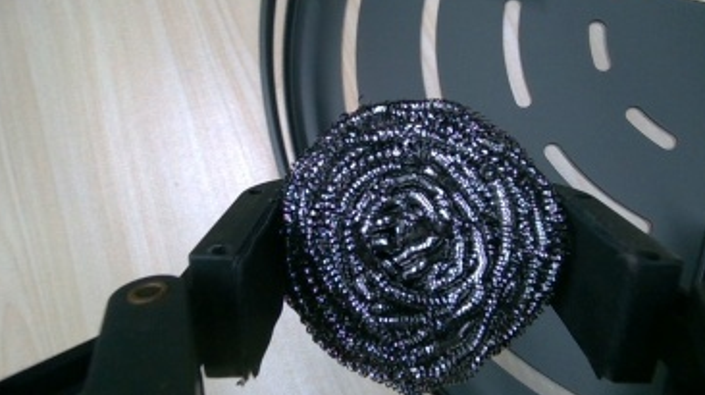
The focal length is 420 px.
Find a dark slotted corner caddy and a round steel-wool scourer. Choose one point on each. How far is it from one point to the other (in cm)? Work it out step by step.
Dark slotted corner caddy: at (684, 45), depth ≈ 19.2 cm
Round steel-wool scourer: at (424, 212), depth ≈ 7.6 cm
Difference across the image ≈ 15.1 cm
Depth difference = 19.2 − 7.6 = 11.6 cm
Distance = √(difference across the image² + depth difference²) = √(15.1² + 11.6²) = 19.0 cm
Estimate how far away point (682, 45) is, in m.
0.192
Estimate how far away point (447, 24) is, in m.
0.209
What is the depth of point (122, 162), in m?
0.219
